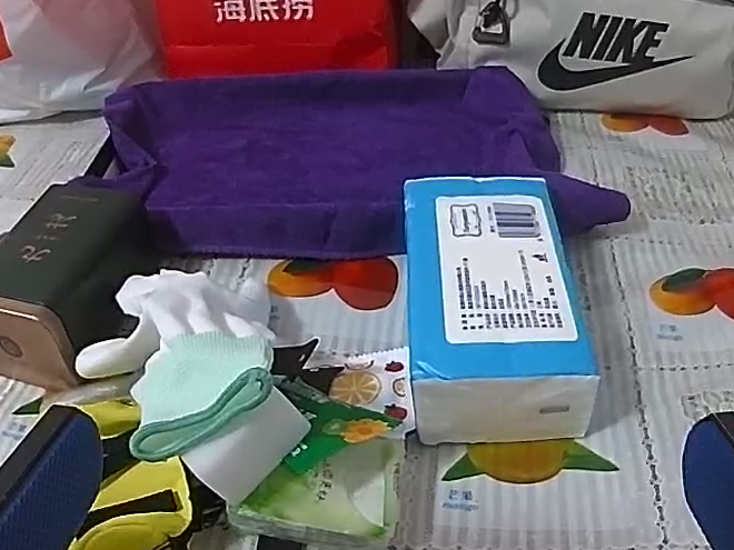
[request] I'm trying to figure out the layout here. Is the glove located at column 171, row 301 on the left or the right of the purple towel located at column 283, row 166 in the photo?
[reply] left
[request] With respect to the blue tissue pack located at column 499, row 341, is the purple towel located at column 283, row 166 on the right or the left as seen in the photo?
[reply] left
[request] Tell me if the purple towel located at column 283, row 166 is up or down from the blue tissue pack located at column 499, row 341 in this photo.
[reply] up
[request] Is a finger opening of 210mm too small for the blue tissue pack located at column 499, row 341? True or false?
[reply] false
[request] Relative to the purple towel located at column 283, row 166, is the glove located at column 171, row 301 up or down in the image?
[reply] down
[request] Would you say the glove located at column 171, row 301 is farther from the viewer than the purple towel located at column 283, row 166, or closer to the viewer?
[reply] closer
